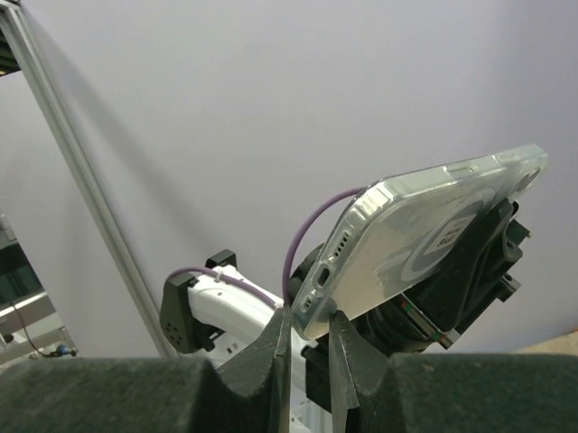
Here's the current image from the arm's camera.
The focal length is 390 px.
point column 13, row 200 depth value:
99 centimetres
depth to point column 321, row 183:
74 centimetres
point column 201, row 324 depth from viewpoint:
49 centimetres
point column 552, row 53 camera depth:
66 centimetres
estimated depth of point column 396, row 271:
14 centimetres
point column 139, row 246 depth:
80 centimetres
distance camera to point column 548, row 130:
68 centimetres
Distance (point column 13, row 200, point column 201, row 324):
76 centimetres
